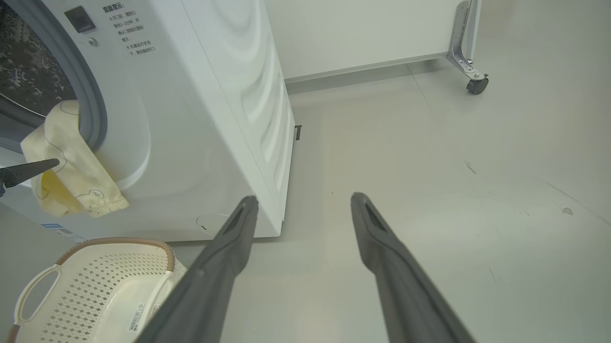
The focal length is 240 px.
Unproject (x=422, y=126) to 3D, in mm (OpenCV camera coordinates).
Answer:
(336, -126, 649)

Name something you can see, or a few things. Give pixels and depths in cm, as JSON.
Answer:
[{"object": "washing machine", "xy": [201, 143], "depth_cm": 30.5}]

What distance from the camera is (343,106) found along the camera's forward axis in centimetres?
78.6

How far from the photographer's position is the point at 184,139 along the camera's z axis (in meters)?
0.301

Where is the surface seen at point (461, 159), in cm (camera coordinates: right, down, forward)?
(38.4, -2.8, 55.4)

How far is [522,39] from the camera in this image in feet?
2.624

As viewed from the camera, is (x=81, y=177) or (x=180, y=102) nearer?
(x=180, y=102)

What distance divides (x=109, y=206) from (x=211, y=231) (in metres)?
0.187

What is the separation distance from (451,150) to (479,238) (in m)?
0.235

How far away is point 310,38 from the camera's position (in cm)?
70.2

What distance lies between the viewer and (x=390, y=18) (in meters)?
0.656

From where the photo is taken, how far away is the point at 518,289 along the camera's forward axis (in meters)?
0.366

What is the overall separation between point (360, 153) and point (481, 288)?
386 mm

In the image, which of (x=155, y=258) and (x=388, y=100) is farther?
(x=388, y=100)

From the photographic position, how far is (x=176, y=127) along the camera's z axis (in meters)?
0.288

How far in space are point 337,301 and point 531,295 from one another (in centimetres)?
31.7

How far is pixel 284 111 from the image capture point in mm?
630

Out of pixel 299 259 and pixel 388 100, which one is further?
pixel 388 100
